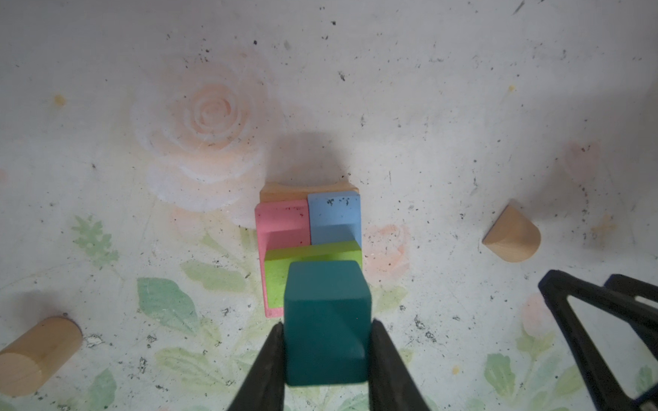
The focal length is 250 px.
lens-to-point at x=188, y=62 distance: 6.0 inches
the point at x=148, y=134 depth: 6.2 inches
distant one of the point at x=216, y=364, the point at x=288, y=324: The point at x=216, y=364
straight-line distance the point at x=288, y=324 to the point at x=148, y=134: 5.8 inches
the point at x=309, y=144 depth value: 6.8 inches
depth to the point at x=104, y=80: 5.9 inches
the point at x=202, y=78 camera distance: 6.1 inches
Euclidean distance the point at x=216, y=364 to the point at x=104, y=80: 7.8 inches
